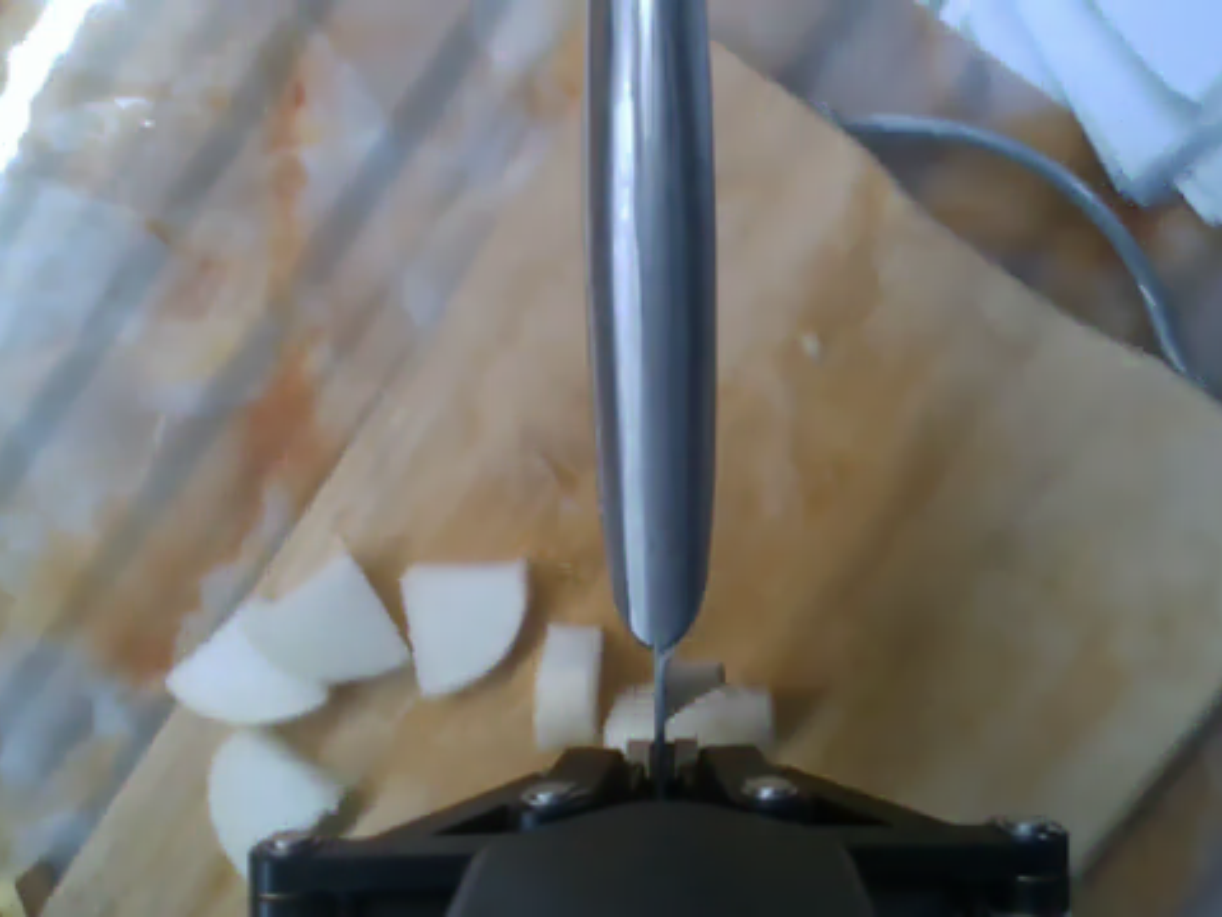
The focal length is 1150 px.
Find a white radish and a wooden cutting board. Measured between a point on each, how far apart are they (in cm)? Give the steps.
White radish: at (462, 597), depth ~ 32.0 cm
Wooden cutting board: at (1022, 543), depth ~ 31.8 cm
Offset in the image plane ~ 15.6 cm
Depth offset = 32.0 - 31.8 = 0.2 cm
Total distance = sqrt(offset in the image plane**2 + depth offset**2) = sqrt(15.6**2 + 0.2**2) = 15.6 cm
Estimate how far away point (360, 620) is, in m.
0.317
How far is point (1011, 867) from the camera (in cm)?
11.7
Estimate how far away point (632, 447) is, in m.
0.150
